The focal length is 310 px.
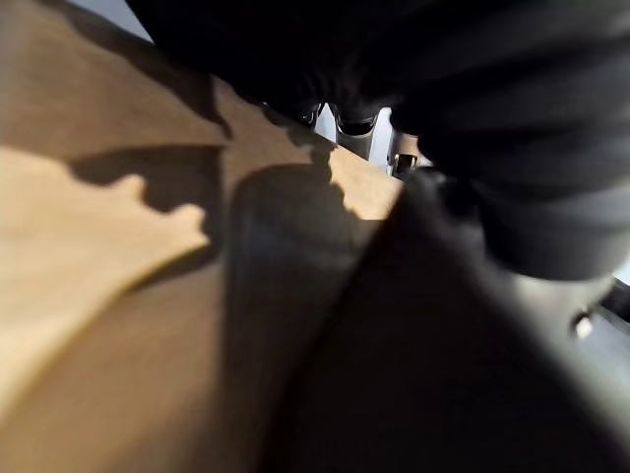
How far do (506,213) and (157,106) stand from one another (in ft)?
0.296

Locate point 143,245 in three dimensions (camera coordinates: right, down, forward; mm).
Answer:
(-40, -2, 69)

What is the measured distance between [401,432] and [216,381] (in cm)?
4.0

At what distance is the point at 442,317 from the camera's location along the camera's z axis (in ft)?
0.218

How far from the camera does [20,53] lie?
0.211 ft

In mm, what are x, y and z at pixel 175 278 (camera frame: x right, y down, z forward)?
(-34, 5, 73)

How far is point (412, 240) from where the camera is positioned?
8.4 cm

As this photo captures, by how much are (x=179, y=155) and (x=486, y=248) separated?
0.083m

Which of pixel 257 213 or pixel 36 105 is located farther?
pixel 257 213

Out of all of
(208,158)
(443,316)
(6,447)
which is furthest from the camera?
(208,158)

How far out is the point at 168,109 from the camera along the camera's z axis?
3.31 inches

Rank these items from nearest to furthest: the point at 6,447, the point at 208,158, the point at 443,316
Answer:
the point at 6,447 < the point at 443,316 < the point at 208,158

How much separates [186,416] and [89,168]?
0.056 meters

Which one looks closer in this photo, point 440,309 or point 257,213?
point 440,309

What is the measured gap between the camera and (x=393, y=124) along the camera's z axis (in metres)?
0.066

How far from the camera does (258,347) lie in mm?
78

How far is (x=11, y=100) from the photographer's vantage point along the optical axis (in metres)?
0.061

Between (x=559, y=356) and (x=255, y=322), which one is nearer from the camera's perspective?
(x=559, y=356)

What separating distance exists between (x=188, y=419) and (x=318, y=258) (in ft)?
0.184

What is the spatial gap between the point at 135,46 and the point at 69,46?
0.055ft

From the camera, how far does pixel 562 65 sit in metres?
0.043

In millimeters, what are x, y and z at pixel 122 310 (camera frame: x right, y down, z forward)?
(-39, 11, 61)

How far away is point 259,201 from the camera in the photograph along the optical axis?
0.307 ft
